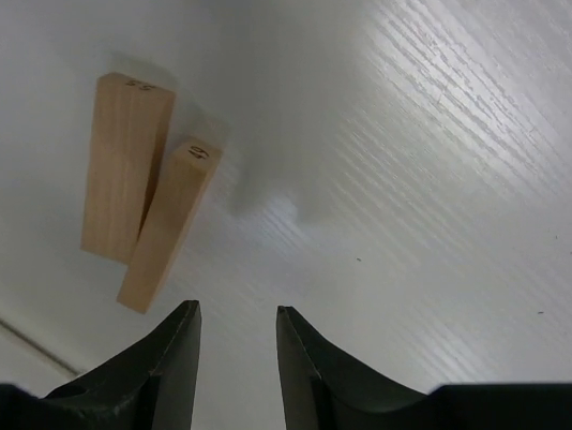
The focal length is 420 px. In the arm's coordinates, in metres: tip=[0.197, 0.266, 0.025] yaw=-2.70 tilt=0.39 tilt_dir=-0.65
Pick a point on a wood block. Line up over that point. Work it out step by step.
Wood block: pixel (133, 110)
Spot straight below the gripper: (253, 255)
Error right in the image ~ -0.040 m
Error up in the image ~ 0.062 m
Image right, in the arm's axes = (cos(yaw), sin(yaw)) = (cos(-2.70), sin(-2.70)) = (-0.904, -0.427)
Image up, in the arm's axes = (-sin(yaw), cos(yaw)) = (0.427, -0.904)
Move = error right * image right + error up * image up = -0.040 * (-0.904, -0.427) + 0.062 * (0.427, -0.904) = (0.063, -0.039) m
Goal = tip + move = (0.197, 0.266) + (0.063, -0.039) = (0.260, 0.227) m
Distance to move = sqrt(0.063**2 + (-0.039)**2) = 0.074 m
Lined up before moving (within 0.02 m)? 0.074 >= 0.02, so no
